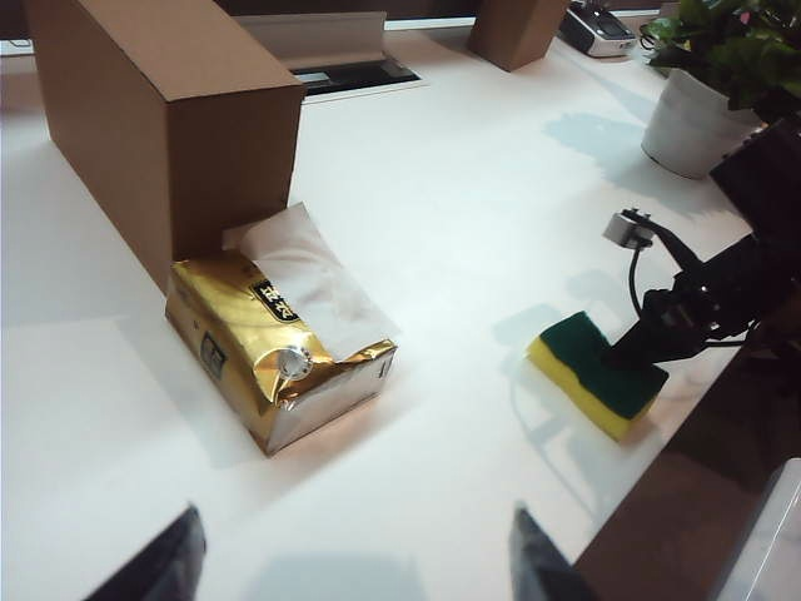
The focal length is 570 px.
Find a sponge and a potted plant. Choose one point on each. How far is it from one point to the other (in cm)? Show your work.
Sponge: at (597, 372), depth ≈ 48.2 cm
Potted plant: at (714, 75), depth ≈ 77.3 cm
Gap across the image ≈ 44.5 cm
Depth gap = 77.3 - 48.2 = 29.1 cm
Distance = √(gap across the image² + depth gap²) = √(44.5² + 29.1²) = 53.2 cm
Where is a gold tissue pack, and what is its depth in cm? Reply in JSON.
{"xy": [279, 362], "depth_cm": 35.1}
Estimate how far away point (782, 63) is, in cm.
67.6
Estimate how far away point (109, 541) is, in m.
0.310
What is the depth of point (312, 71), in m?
0.771
